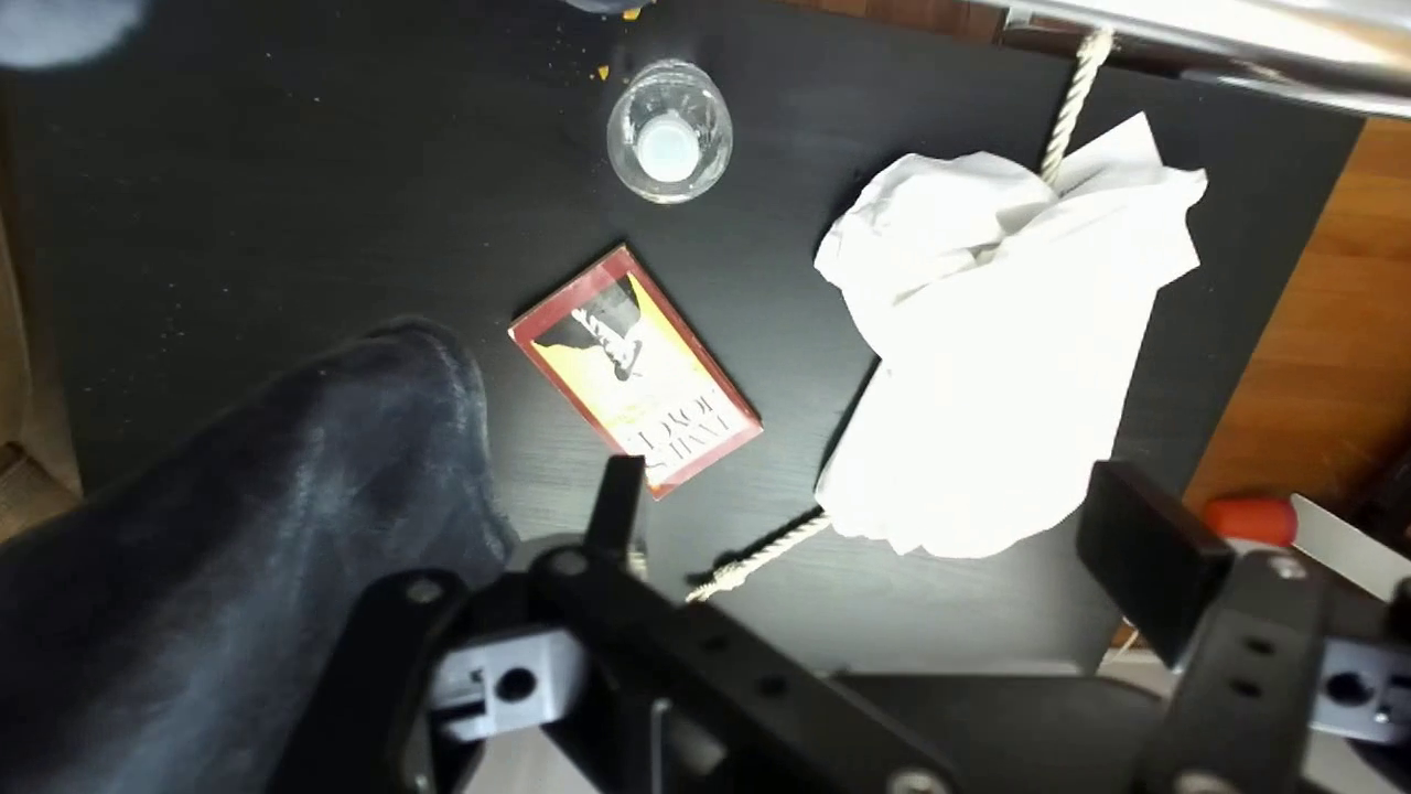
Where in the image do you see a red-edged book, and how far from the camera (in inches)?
(638, 376), 25 inches
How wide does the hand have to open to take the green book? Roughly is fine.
not in view
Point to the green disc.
not in frame
